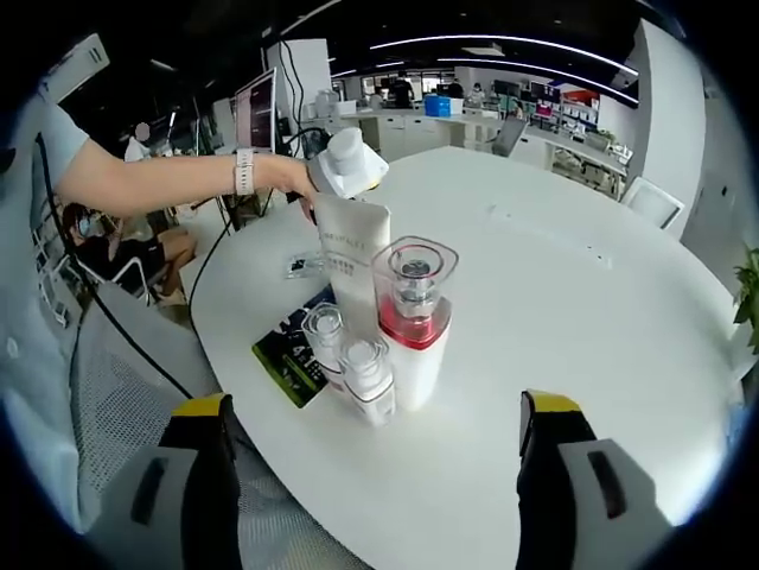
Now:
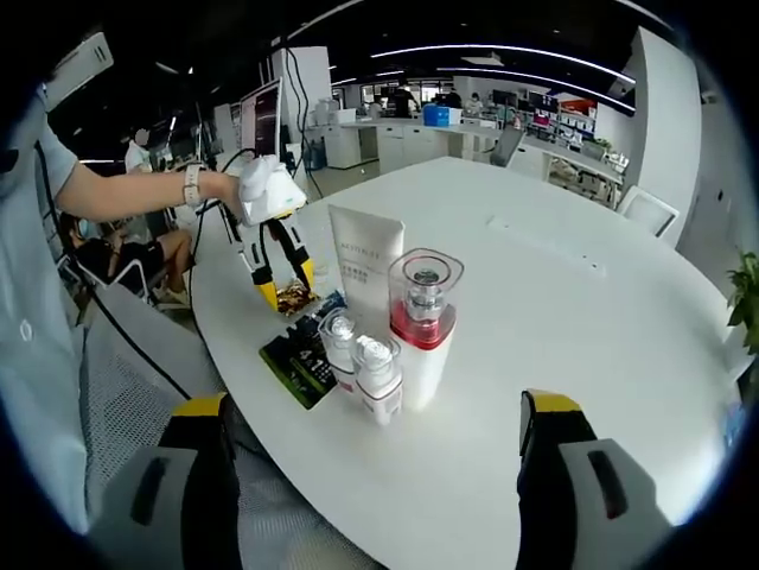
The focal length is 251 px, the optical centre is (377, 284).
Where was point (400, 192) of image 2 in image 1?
[399, 182]
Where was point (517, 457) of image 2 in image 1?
[517, 458]
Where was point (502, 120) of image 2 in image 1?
[504, 110]
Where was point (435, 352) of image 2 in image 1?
[429, 350]
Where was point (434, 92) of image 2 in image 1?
[435, 82]
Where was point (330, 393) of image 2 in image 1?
[321, 392]
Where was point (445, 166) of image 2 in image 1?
[445, 156]
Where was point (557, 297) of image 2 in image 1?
[562, 289]
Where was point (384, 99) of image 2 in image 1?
[385, 90]
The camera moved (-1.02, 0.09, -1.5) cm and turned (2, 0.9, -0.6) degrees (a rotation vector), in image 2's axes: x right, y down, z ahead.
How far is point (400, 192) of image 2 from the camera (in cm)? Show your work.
Same point in image 1: (399, 182)
Lens distortion: small
With the camera's turn undone = (399, 182) rotated by (-2, -0.9, 0.6) degrees = (396, 192)
Parallax in x = 396 − 400 = -4 px, too small to triangulate
Depth by eye ≈ 67.2 cm
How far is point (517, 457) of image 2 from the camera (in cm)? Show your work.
Same point in image 1: (517, 458)
Lens distortion: too large to triangulate
Depth by eye ≈ 17.0 cm
